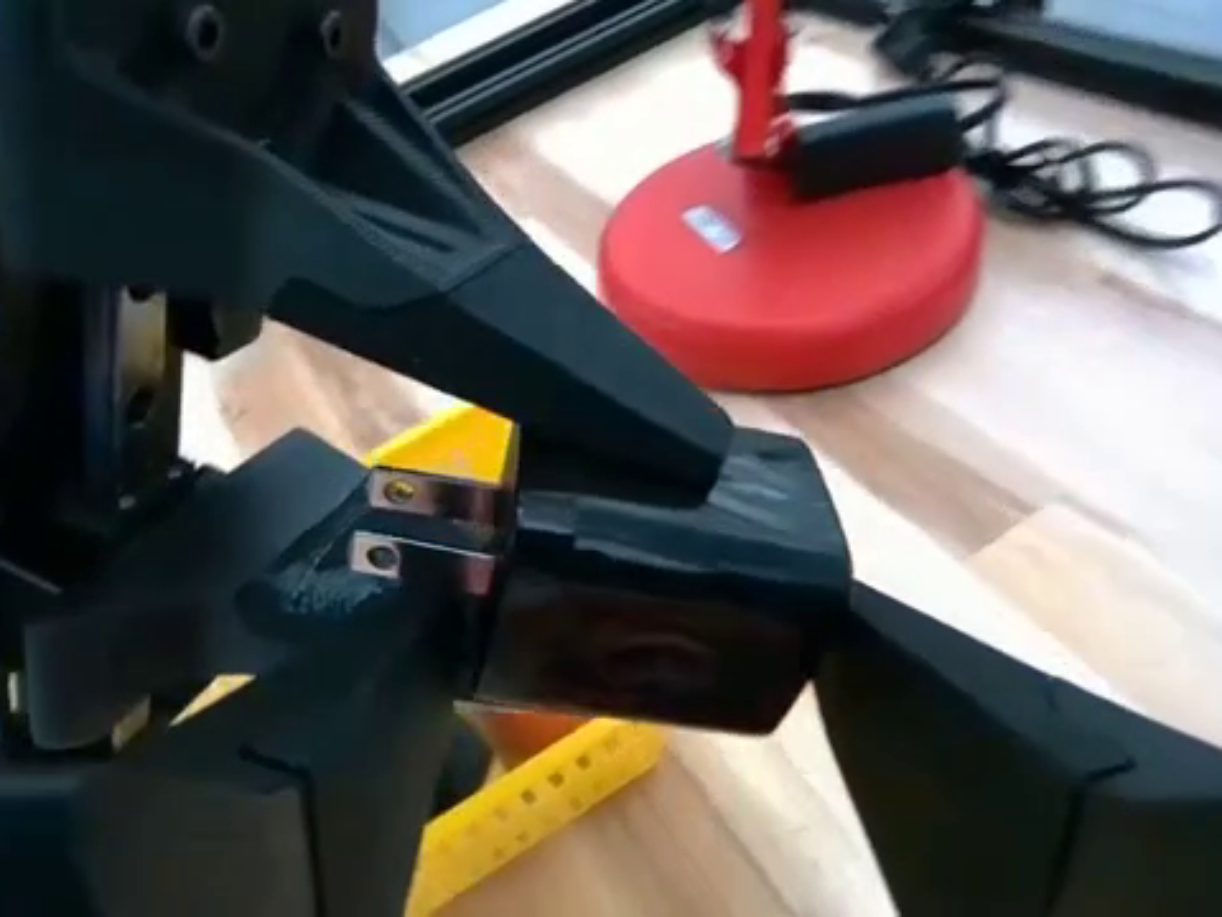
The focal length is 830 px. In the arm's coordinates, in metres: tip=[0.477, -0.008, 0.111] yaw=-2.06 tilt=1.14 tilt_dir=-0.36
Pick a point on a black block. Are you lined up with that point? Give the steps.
Black block: pixel (645, 612)
Spot straight below the gripper: (634, 604)
Offset right in the image ≈ 0.003 m
Offset up in the image ≈ -0.012 m
Image right, in the arm's axes = (cos(yaw), sin(yaw)) = (cos(-2.06), sin(-2.06)) = (-0.470, -0.883)
Image up, in the arm's axes = (-sin(yaw), cos(yaw)) = (0.883, -0.470)
Move = offset right × image right + offset up × image up = 0.003 × (-0.470, -0.883) + (-0.012) × (0.883, -0.470) = (-0.012, 0.003) m
New position = tip + move = (0.477, -0.008) + (-0.012, 0.003) = (0.465, -0.005) m
Length of the move = √((-0.012)² + 0.003²) = 0.012 m
Lined up (within 0.02 m)? 0.012 < 0.02, so yes
